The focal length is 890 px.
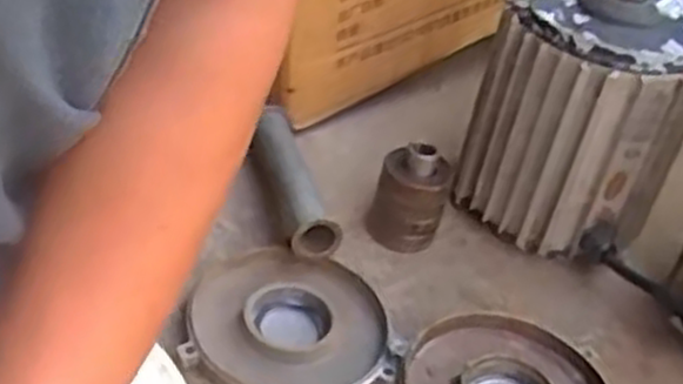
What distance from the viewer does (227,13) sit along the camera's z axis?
319 mm

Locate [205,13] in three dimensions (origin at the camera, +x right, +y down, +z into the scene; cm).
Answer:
(-4.9, -6.5, 31.7)

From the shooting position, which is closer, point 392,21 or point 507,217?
point 507,217

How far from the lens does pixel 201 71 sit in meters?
0.325

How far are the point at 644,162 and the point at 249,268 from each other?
0.286 metres

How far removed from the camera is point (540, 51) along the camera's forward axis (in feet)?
2.002

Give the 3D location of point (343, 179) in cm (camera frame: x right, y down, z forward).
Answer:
(0.2, -1.1, 73.6)

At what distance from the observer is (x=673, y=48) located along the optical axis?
1.976 ft

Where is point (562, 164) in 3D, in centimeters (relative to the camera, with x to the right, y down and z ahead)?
(15.4, -1.9, 63.8)

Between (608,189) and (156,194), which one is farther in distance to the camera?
(608,189)

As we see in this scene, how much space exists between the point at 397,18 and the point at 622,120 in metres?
0.229

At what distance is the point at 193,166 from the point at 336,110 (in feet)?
1.522

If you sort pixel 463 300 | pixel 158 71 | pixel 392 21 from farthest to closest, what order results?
pixel 392 21
pixel 463 300
pixel 158 71

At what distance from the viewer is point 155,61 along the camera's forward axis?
0.321 meters

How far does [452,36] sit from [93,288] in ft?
1.886

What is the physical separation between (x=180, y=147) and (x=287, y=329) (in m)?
0.286

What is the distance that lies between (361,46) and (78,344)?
47.2 cm

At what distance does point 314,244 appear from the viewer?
614 millimetres

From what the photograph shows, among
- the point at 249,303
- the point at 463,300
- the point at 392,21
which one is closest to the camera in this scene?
the point at 249,303

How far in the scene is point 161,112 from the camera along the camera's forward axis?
0.326 metres

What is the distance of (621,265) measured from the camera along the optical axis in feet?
2.166

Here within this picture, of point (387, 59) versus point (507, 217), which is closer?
point (507, 217)

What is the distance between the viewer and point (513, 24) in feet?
2.055
